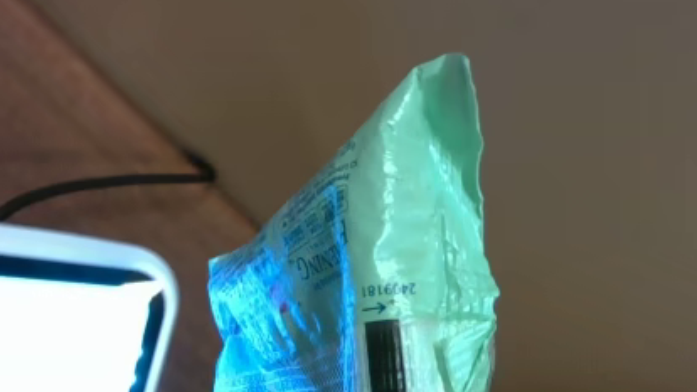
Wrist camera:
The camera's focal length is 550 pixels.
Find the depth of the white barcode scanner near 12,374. About 159 millimetres
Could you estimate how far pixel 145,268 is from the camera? About 188 millimetres
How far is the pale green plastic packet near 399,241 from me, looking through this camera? About 82 millimetres
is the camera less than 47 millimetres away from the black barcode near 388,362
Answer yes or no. No
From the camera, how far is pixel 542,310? About 355 millimetres
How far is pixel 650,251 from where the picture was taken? About 282 millimetres
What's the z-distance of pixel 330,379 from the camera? About 95 millimetres
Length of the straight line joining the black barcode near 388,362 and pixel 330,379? About 23 millimetres
